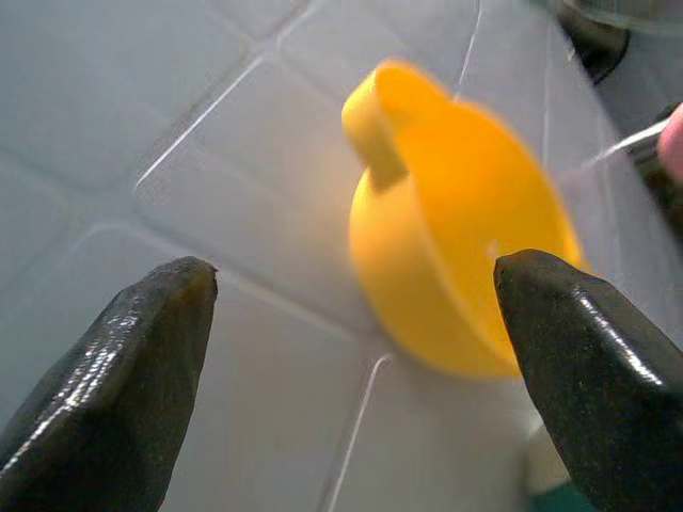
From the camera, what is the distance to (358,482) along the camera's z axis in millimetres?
146

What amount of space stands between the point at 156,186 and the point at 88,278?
3.7 centimetres

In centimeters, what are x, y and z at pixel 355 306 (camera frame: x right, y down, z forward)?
(0.6, 2.3, 17.2)

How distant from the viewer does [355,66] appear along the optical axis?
0.755 feet

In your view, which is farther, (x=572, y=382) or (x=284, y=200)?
(x=284, y=200)

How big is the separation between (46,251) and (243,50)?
0.116m

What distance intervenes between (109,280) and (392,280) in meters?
0.090

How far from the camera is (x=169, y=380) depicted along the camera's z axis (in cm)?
7.1

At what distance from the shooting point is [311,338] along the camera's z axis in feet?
0.505

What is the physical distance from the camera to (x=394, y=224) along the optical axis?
0.494ft

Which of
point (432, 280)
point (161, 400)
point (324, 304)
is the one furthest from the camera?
point (324, 304)

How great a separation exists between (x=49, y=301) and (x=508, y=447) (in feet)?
0.627

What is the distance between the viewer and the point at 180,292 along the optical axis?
3.04 inches

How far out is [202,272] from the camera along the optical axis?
8.9 centimetres

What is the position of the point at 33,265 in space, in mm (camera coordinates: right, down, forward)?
(-79, 4, 111)

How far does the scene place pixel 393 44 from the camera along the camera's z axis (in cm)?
26.4

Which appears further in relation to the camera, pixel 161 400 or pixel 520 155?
pixel 520 155

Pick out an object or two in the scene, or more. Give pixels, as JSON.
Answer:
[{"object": "bowl", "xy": [458, 245]}]
